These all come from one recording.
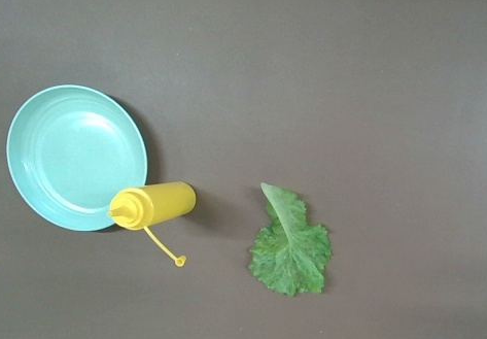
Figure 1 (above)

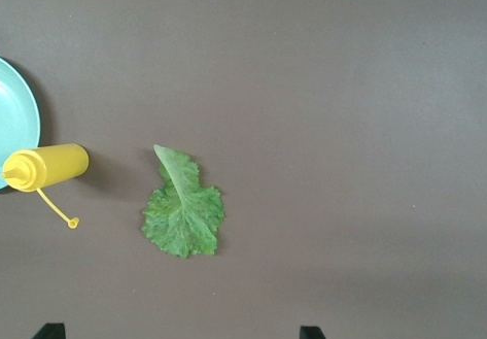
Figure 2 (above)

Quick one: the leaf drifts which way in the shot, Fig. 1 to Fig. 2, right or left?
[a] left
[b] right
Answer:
[a]
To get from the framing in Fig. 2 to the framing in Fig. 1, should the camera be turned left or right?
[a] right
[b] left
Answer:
[b]
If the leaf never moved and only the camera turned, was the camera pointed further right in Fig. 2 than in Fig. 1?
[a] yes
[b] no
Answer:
[a]
